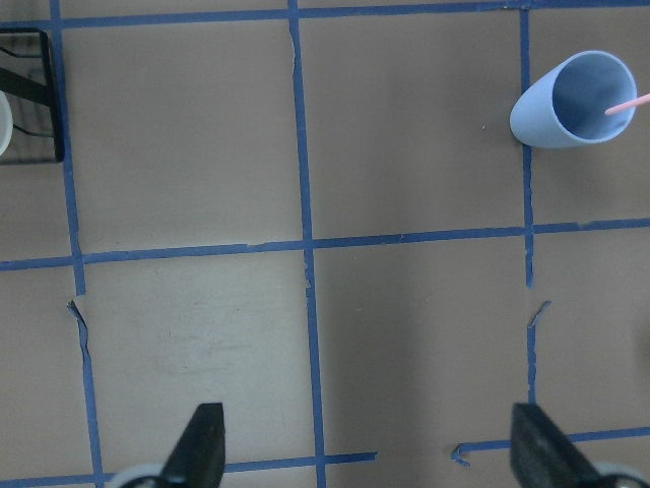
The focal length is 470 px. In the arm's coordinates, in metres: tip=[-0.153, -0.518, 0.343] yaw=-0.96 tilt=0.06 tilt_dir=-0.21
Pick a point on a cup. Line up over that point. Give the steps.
Cup: pixel (576, 116)
Spot straight below the gripper: (325, 278)
Error right in the picture ≈ 0.254 m
Error up in the picture ≈ 0.165 m
Picture right, in the arm's axes = (cos(yaw), sin(yaw)) = (cos(-0.96), sin(-0.96)) = (0.574, -0.819)
Picture up, in the arm's axes = (-sin(yaw), cos(yaw)) = (0.819, 0.574)
Move = error right × picture right + error up × picture up = 0.254 × (0.574, -0.819) + 0.165 × (0.819, 0.574) = (0.281, -0.113) m
New position = tip + move = (-0.153, -0.518) + (0.281, -0.113) = (0.128, -0.631) m
Distance to move = √(0.281² + (-0.113)²) = 0.303 m
Already lined up (within 0.02 m)? 0.303 ≥ 0.02, so no
